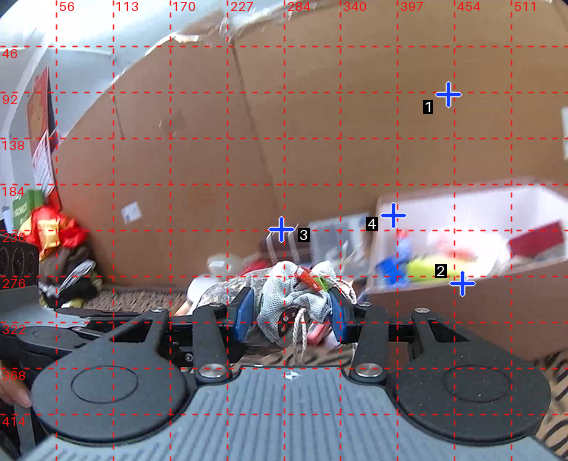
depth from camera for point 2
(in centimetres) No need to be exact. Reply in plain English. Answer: I'd say 16cm.
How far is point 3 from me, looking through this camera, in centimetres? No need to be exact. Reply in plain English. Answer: It's 47cm away.
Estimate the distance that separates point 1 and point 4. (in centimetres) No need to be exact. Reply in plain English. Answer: About 22cm, straight-line.
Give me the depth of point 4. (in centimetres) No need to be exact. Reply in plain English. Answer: Approximately 41cm.
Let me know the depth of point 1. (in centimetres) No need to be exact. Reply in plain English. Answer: 32cm or so.
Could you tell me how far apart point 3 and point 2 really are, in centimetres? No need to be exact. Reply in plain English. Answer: I'd say 35cm.
